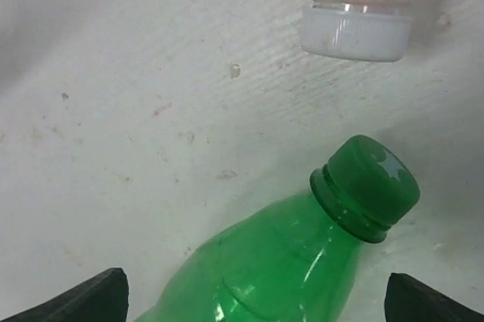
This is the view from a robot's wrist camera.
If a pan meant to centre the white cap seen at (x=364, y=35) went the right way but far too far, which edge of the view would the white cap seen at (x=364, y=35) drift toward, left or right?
left
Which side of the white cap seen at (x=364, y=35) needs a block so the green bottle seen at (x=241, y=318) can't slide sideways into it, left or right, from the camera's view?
left
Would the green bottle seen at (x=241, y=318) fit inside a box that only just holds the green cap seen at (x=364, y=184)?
no
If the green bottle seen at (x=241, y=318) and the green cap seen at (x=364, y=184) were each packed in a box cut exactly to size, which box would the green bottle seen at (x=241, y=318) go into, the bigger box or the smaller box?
the bigger box
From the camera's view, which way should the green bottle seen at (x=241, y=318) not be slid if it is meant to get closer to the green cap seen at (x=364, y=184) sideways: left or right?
left
